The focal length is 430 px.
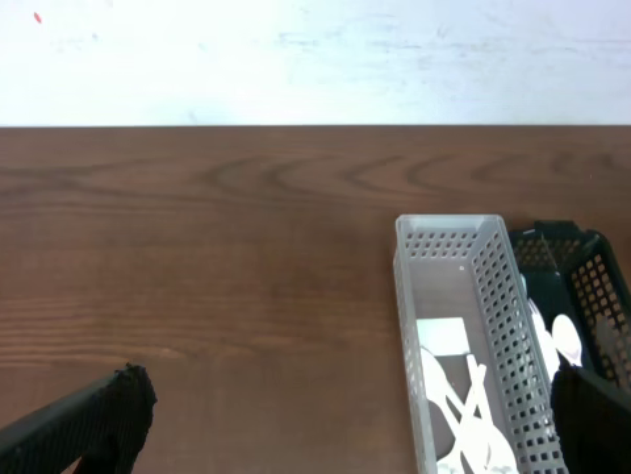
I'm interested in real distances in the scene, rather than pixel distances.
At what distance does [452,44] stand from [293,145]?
0.263 metres

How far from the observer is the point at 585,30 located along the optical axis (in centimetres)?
54.4

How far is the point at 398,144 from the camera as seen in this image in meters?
0.658

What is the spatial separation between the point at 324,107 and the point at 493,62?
250mm

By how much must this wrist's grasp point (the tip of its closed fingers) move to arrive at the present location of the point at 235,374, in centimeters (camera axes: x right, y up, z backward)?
(-9.2, -11.6, -37.7)

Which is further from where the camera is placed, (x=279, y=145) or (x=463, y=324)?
(x=279, y=145)

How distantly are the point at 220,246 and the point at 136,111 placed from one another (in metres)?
0.248

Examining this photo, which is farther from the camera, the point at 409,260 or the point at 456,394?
the point at 409,260

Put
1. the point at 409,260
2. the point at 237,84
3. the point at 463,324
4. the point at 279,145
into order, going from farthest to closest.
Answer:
the point at 279,145 > the point at 237,84 > the point at 409,260 > the point at 463,324

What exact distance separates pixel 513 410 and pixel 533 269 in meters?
0.189

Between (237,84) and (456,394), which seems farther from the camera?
(237,84)

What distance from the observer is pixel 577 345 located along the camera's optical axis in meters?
0.479

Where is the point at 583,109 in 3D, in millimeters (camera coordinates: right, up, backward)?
(440, 209, -667)

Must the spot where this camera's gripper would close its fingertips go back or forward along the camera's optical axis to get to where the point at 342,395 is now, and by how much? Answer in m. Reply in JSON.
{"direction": "forward", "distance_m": 0.367}

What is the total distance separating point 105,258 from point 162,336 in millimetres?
129

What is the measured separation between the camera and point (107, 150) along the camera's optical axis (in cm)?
62.9

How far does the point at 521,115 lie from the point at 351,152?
0.953 feet

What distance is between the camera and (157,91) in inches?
23.75

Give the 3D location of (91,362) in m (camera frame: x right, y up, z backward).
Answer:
(-0.240, -0.135, -0.475)

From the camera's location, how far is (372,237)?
22.38 inches

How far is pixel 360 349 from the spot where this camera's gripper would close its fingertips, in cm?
40.8

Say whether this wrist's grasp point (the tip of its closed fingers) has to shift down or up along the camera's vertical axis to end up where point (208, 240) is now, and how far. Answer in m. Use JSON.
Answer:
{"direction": "up", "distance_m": 0.030}

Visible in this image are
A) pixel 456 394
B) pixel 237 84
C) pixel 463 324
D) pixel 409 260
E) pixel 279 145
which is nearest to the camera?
pixel 456 394

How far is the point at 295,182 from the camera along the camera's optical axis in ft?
2.007

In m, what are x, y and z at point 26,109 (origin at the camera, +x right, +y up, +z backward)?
(-0.400, 0.177, -0.622)

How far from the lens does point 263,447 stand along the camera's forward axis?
0.435 meters

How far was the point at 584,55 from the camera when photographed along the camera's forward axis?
0.578 m
